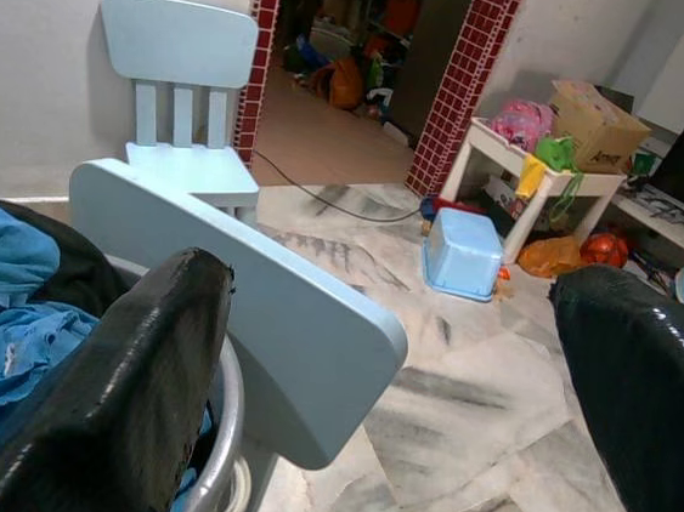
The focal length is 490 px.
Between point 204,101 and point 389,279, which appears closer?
point 204,101

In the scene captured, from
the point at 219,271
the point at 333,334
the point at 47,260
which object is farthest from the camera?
the point at 333,334

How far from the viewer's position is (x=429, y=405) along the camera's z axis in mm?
1225

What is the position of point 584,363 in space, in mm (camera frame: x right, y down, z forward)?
(43, 19, 87)

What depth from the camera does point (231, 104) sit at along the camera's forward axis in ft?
4.612

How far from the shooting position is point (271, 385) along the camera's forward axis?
45.8 cm

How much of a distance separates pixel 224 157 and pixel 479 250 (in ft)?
2.724

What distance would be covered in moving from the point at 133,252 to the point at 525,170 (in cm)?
157.4

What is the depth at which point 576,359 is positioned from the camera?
0.296ft

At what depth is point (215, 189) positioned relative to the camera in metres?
1.239

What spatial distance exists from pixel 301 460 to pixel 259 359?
0.107 metres

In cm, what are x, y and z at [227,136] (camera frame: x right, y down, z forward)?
(-33.1, -34.5, 143.7)

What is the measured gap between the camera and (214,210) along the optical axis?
46.4cm

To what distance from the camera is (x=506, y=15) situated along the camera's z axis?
5.837 feet

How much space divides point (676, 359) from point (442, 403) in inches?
49.18

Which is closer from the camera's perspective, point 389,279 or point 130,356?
point 130,356

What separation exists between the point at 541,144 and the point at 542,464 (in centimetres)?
111.4

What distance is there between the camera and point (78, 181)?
0.507m

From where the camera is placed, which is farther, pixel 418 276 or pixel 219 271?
pixel 418 276

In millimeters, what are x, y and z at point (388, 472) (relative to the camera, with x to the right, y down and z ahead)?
(98, 463, 1045)

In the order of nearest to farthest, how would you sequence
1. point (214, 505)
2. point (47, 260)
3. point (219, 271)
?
point (219, 271), point (214, 505), point (47, 260)

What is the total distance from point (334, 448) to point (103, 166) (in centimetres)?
35.0

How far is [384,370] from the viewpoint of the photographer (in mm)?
397
